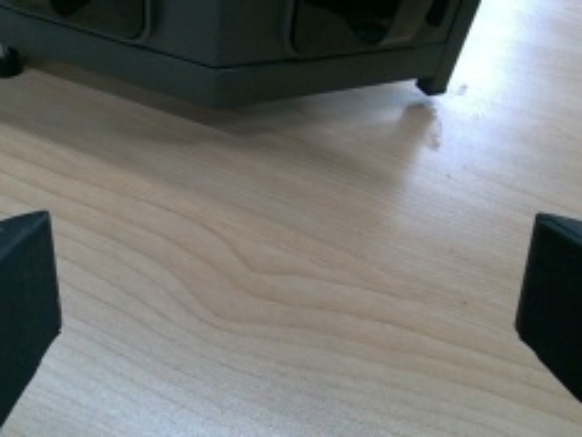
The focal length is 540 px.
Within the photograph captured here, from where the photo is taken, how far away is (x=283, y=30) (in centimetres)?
22.5

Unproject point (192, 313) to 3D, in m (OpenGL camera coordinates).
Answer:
(-0.035, -0.034, -0.190)

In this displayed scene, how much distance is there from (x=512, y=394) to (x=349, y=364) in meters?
0.056

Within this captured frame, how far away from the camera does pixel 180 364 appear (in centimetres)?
17.6

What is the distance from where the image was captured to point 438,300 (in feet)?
0.695

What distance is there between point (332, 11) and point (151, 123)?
10.2 centimetres

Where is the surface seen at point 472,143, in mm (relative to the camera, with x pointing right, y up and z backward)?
(94, 39, -287)

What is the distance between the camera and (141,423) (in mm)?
160

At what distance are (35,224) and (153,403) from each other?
98 millimetres

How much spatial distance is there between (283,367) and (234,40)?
0.132m

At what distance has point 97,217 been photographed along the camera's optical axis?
0.213m

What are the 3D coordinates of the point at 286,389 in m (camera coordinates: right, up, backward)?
(-0.002, -0.056, -0.177)

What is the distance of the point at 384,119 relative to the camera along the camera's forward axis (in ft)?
0.955

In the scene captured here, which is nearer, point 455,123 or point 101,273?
point 101,273

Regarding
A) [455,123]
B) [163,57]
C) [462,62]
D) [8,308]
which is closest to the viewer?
[8,308]

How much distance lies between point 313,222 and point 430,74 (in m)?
0.118

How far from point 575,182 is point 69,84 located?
262mm

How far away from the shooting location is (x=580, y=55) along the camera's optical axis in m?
0.376

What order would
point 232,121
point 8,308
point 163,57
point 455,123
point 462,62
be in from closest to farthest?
point 8,308 → point 163,57 → point 232,121 → point 455,123 → point 462,62

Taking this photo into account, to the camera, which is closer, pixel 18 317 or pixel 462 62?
pixel 18 317

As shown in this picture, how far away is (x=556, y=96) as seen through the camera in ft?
1.092

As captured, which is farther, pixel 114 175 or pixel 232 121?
pixel 232 121

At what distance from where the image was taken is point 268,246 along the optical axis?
0.711 feet
